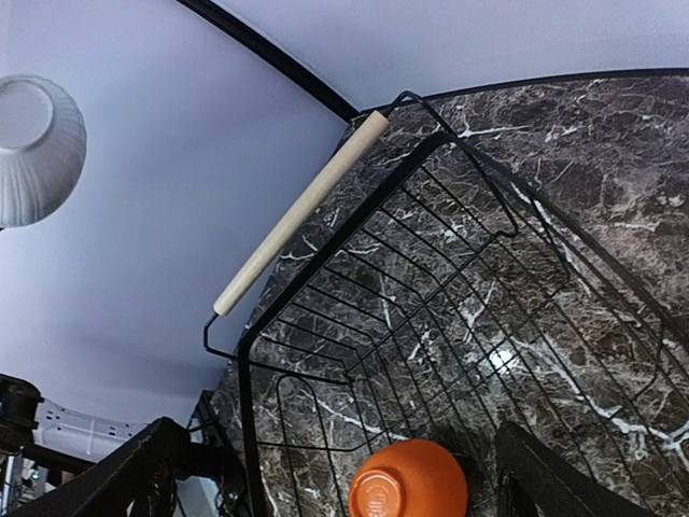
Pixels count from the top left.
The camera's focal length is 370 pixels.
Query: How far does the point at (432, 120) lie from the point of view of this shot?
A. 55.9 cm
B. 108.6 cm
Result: A. 55.9 cm
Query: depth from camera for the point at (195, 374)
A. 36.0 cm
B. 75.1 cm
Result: B. 75.1 cm
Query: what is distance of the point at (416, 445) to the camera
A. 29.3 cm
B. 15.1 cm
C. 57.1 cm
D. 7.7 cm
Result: A. 29.3 cm
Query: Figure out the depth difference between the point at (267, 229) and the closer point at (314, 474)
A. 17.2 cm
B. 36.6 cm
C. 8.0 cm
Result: B. 36.6 cm
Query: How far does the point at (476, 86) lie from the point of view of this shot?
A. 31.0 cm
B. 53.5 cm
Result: B. 53.5 cm
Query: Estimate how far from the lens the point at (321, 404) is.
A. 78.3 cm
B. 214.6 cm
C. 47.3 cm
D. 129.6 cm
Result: C. 47.3 cm
